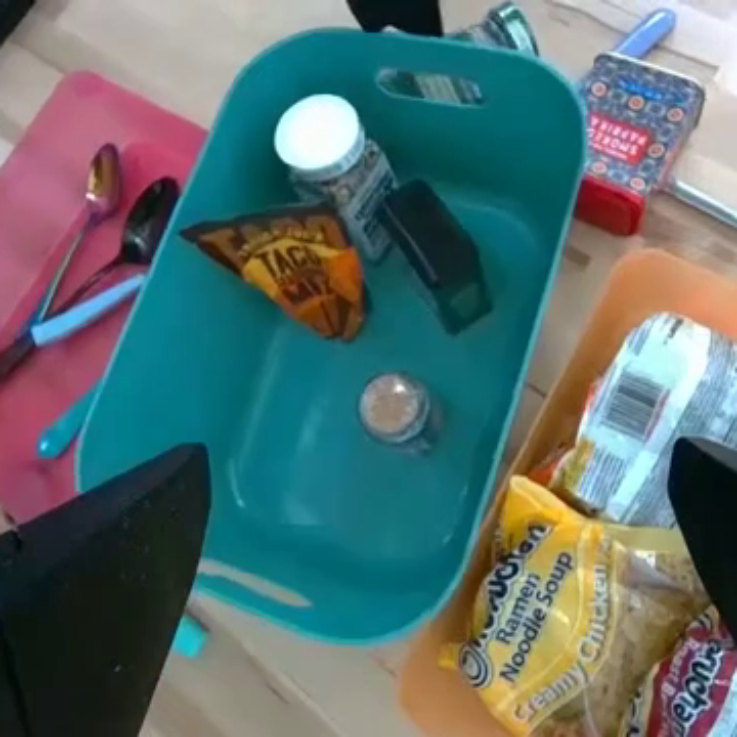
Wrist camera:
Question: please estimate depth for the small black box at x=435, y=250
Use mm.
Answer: Approx. 346 millimeters

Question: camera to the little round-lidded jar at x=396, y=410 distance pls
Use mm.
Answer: Approx. 360 millimeters

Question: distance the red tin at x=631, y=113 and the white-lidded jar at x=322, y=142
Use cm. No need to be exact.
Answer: Approx. 17 centimeters

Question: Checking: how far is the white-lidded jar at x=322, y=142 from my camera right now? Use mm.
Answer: Approx. 333 millimeters

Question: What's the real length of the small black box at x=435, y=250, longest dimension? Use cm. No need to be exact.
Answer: Approx. 9 centimeters

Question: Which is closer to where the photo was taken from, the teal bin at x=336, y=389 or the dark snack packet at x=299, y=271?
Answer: The dark snack packet

